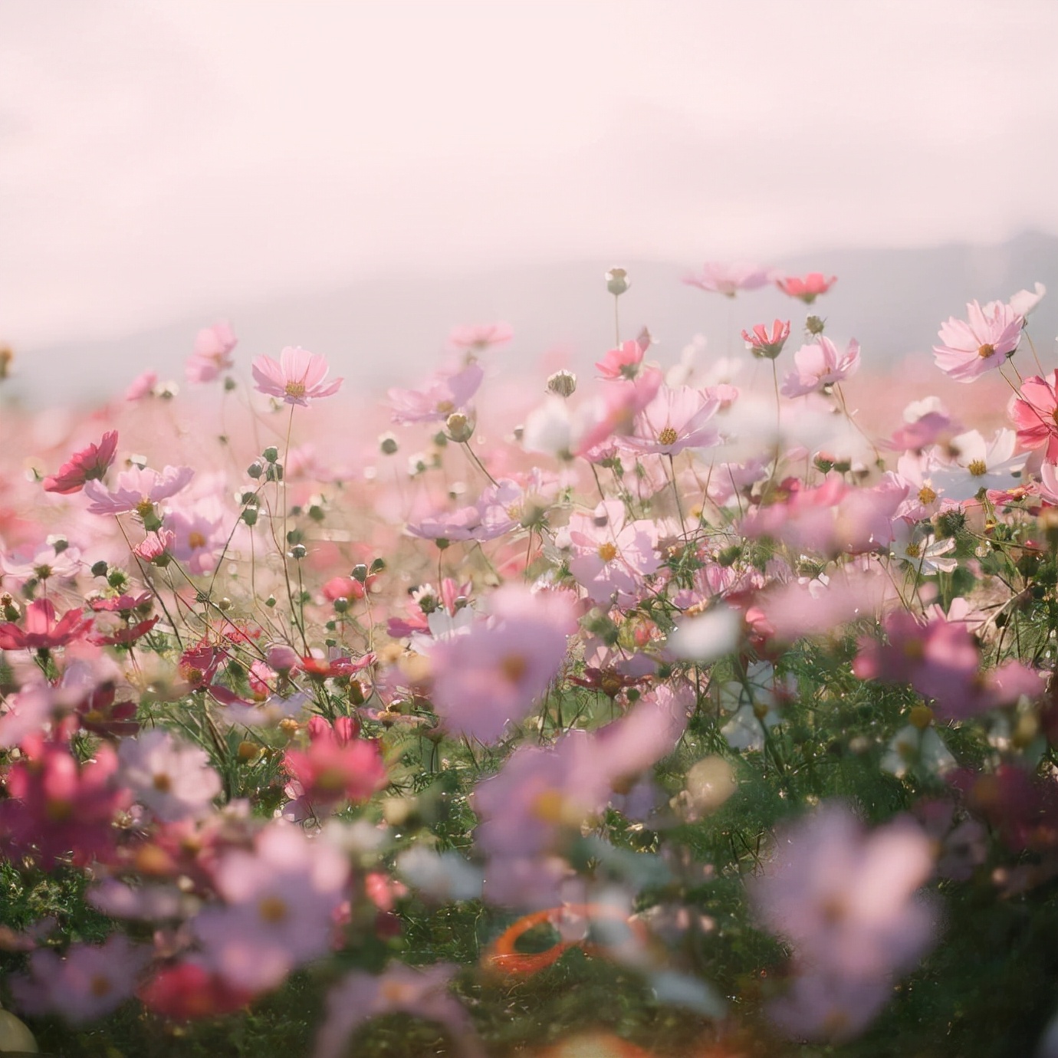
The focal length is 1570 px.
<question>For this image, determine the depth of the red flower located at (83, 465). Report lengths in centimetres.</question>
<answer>114.0 cm</answer>
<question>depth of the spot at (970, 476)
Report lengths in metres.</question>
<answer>1.141 m</answer>
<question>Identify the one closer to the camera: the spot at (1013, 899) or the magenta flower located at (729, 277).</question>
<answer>the spot at (1013, 899)</answer>
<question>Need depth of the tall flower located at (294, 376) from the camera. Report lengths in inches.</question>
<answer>45.6 in</answer>
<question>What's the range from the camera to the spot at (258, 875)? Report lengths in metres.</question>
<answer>0.809 m</answer>
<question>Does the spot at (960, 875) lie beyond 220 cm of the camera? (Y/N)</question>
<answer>N</answer>
